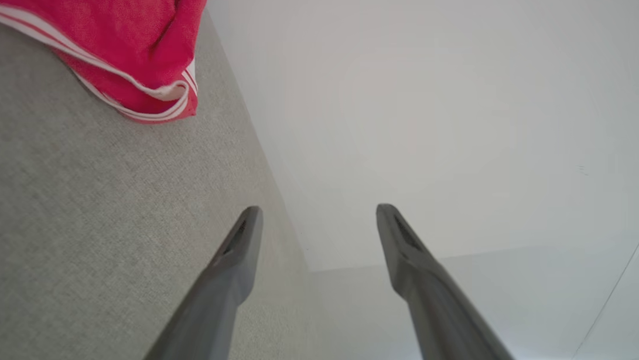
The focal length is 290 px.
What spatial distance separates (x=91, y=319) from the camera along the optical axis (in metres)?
0.148

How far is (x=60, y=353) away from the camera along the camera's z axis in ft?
0.437

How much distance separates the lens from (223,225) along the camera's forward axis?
0.275 meters

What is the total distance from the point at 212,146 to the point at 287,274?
228 millimetres

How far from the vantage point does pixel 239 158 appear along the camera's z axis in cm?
33.8

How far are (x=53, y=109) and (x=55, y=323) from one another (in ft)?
0.347

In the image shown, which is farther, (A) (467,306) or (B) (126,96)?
(B) (126,96)

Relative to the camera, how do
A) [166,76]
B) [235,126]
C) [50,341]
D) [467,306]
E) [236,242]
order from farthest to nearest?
1. [235,126]
2. [166,76]
3. [50,341]
4. [236,242]
5. [467,306]

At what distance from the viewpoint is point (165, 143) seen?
0.713 ft

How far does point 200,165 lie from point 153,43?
0.105 meters

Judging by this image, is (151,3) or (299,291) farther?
(299,291)

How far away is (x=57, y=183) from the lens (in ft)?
0.461

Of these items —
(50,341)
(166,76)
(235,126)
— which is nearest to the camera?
(50,341)

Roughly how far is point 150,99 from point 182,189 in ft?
0.261

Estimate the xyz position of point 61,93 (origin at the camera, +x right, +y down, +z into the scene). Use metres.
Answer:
(-0.138, -0.046, 0.148)

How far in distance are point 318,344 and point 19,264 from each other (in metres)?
0.483

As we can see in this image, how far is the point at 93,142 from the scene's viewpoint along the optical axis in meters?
0.161

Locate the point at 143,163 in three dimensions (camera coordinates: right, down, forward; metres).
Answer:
(-0.119, -0.011, 0.194)

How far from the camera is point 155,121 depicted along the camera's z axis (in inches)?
7.15

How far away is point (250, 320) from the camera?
290 millimetres

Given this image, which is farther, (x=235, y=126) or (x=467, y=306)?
(x=235, y=126)

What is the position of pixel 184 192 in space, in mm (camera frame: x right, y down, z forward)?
(-107, 10, 229)

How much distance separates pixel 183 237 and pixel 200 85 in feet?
0.492
